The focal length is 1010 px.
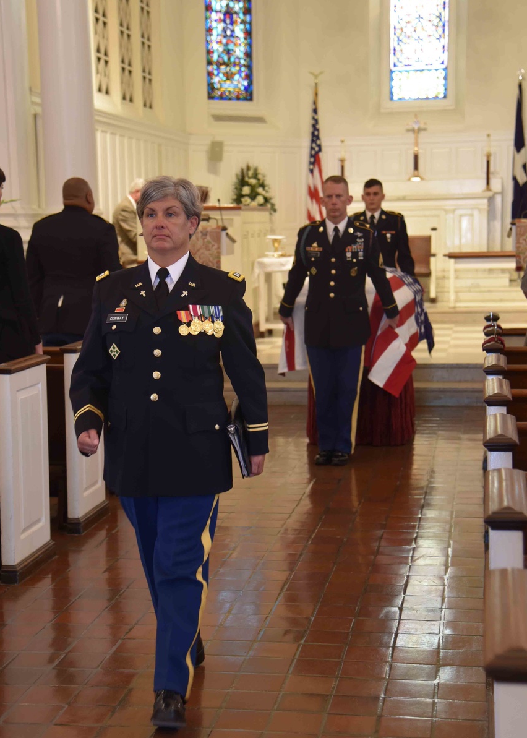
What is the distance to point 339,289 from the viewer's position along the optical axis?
233 inches

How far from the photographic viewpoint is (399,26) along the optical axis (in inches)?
623

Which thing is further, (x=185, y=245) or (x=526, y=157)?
(x=526, y=157)

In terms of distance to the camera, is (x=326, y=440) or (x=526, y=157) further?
(x=526, y=157)

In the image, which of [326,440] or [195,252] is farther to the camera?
[195,252]

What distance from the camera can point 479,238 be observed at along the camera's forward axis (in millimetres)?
14829

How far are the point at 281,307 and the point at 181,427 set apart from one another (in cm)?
359

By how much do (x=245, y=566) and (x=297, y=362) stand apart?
246cm

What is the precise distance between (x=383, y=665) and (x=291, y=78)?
1328 centimetres

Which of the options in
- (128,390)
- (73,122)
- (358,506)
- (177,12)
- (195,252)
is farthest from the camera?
(177,12)

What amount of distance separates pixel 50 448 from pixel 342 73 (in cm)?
1199

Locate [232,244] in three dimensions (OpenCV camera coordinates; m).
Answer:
(-0.31, -1.25, 10.18)

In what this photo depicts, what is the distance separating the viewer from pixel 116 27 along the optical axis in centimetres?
1178

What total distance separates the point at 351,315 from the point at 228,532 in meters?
1.70

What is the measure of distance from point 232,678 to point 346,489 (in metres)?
2.44

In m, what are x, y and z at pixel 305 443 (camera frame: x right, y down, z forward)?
(0.28, 0.50, 6.76)

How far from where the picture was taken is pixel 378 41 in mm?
15782

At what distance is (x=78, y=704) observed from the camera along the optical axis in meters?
2.98

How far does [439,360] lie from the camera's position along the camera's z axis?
8.64m

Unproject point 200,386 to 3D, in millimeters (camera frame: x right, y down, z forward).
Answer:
(-174, 49, 2768)

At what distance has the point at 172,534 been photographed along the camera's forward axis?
2.76m

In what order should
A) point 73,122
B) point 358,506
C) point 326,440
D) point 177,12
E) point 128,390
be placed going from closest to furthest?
1. point 128,390
2. point 358,506
3. point 326,440
4. point 73,122
5. point 177,12

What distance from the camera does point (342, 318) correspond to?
5.89 meters
